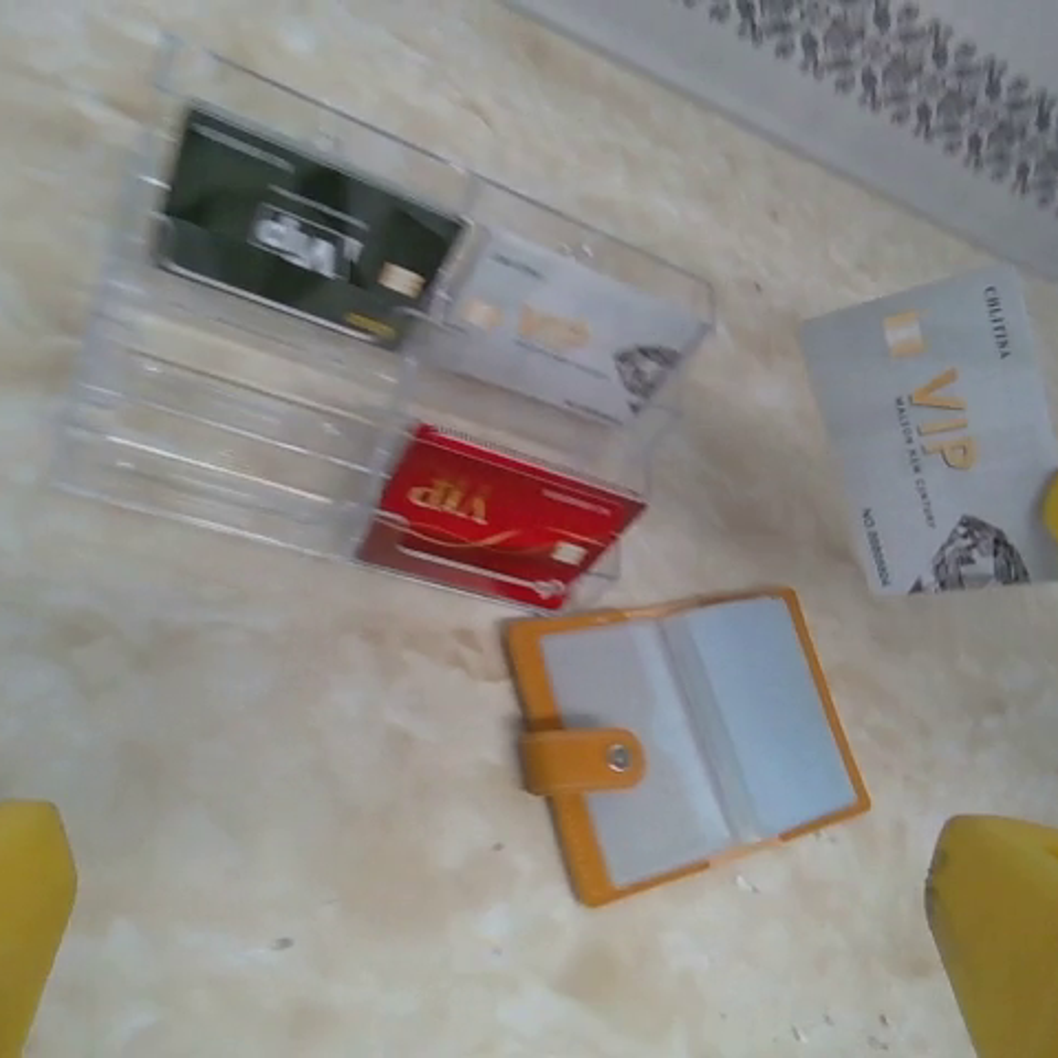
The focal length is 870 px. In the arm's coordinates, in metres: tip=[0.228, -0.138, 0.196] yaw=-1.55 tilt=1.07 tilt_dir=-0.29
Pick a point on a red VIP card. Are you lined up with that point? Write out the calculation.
Red VIP card: at (477, 516)
Spot straight below the gripper: (165, 967)
Offset right in the picture: about 0.071 m
Offset up in the picture: about 0.145 m
Picture right, in the arm's axes = (cos(yaw), sin(yaw)) = (cos(-1.55), sin(-1.55)) = (0.021, -1.000)
Picture up, in the arm's axes = (-sin(yaw), cos(yaw)) = (1.000, 0.021)
Move = offset right * picture right + offset up * picture up = 0.071 * (0.021, -1.000) + 0.145 * (1.000, 0.021) = (0.146, -0.068) m
New position = tip + move = (0.228, -0.138) + (0.146, -0.068) = (0.374, -0.206) m
Distance to move = sqrt(0.146^2 + (-0.068)^2) = 0.161 m
Lined up (within 0.02 m)? 0.161 >= 0.02, so no
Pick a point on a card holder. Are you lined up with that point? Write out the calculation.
Card holder: at (682, 748)
Spot straight below the gripper: (165, 967)
Offset right in the picture: about 0.175 m
Offset up in the picture: about 0.083 m
Picture right, in the arm's axes = (cos(yaw), sin(yaw)) = (cos(-1.55), sin(-1.55)) = (0.021, -1.000)
Picture up, in the arm's axes = (-sin(yaw), cos(yaw)) = (1.000, 0.021)
Move = offset right * picture right + offset up * picture up = 0.175 * (0.021, -1.000) + 0.083 * (1.000, 0.021) = (0.087, -0.173) m
New position = tip + move = (0.228, -0.138) + (0.087, -0.173) = (0.315, -0.311) m
Distance to move = sqrt(0.087^2 + (-0.173)^2) = 0.194 m
Lined up (within 0.02 m)? 0.194 >= 0.02, so no
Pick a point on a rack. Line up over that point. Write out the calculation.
Rack: at (228, 413)
Spot straight below the gripper: (165, 967)
Offset right in the picture: about -0.013 m, ignoring height (the point only appears right of the landing spot because of the viewpoint)
Offset up in the picture: about 0.182 m
Picture right, in the arm's axes = (cos(yaw), sin(yaw)) = (cos(-1.55), sin(-1.55)) = (0.021, -1.000)
Picture up, in the arm's axes = (-sin(yaw), cos(yaw)) = (1.000, 0.021)
Move = offset right * picture right + offset up * picture up = -0.013 * (0.021, -1.000) + 0.182 * (1.000, 0.021) = (0.182, 0.017) m
New position = tip + move = (0.228, -0.138) + (0.182, 0.017) = (0.410, -0.121) m
Distance to move = sqrt(0.182^2 + 0.017^2) = 0.183 m
Lined up already (within 0.02 m)? 0.183 >= 0.02, so no
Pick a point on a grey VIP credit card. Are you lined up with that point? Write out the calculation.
Grey VIP credit card: at (272, 221)
Spot straight below the gripper: (165, 967)
Offset right in the picture: about -0.023 m, ignoring height (the point only appears right of the landing spot because of the viewpoint)
Offset up in the picture: about 0.201 m
Picture right, in the arm's axes = (cos(yaw), sin(yaw)) = (cos(-1.55), sin(-1.55)) = (0.021, -1.000)
Picture up, in the arm's axes = (-sin(yaw), cos(yaw)) = (1.000, 0.021)
Move = offset right * picture right + offset up * picture up = -0.023 * (0.021, -1.000) + 0.201 * (1.000, 0.021) = (0.201, 0.027) m
New position = tip + move = (0.228, -0.138) + (0.201, 0.027) = (0.429, -0.111) m
Distance to move = sqrt(0.201^2 + 0.027^2) = 0.203 m
Lined up (within 0.02 m)? 0.203 >= 0.02, so no
